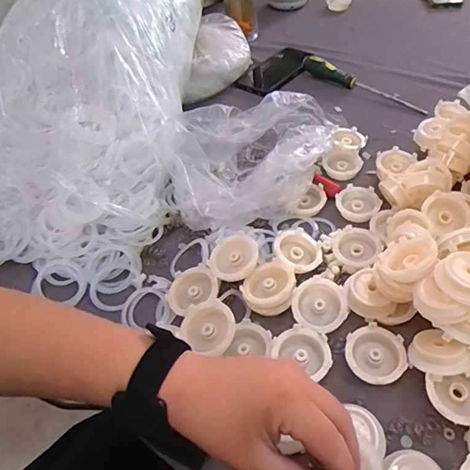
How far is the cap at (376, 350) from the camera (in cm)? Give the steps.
Edge pixels: (345, 354), (406, 354)
True size parallel to the image plane ≈ 5.7 cm
Apparent size = 406 − 345 = 61 px
Focal length ≈ 430 px
Depth = focal length × true size / apparent size = 430 × 5.7 / 61 = 40.2 cm
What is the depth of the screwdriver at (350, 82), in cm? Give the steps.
Edge pixels: (306, 56), (425, 115)
True size parallel to the image plane ≈ 22.9 cm
Apparent size = √((425 − 306)² + (115 − 56)²) = 133 px
Depth = focal length × true size / apparent size = 430 × 22.9 / 133 = 74.0 cm
